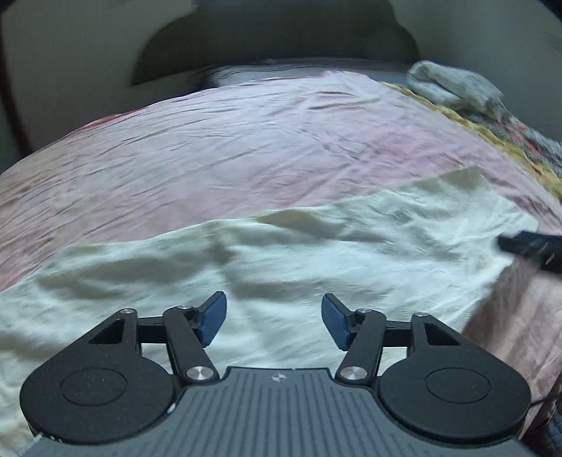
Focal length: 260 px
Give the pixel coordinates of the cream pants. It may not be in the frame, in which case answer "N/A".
(281, 267)
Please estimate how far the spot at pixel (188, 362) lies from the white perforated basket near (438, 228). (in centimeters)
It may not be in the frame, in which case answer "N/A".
N/A
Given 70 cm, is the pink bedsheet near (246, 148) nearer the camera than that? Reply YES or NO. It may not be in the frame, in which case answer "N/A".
YES
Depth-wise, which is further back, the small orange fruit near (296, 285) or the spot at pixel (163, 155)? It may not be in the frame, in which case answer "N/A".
N/A
